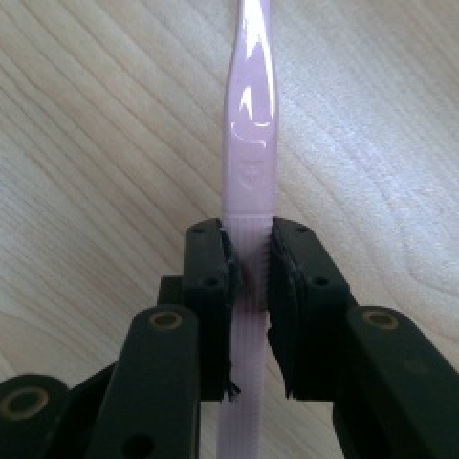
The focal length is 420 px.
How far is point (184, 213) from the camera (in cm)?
14.7
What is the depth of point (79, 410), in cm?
6.2
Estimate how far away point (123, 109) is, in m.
0.14
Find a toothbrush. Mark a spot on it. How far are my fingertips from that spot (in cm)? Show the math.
Where the fingertips would meet: pixel (242, 253), depth ~ 11.2 cm
Toothbrush: pixel (251, 102), depth ~ 8.9 cm
Forward = object depth - fingertip depth = 8.9 - 11.2 = -2.3 cm
Right of the fingertips ~ 0.0 cm
Down from the fingertips ~ -3.4 cm
Straight-line distance = sqrt(forward**2 + right**2 + down**2) = sqrt((-2.3)**2 + 0.0**2 + (-3.4)**2) = 4.1 cm
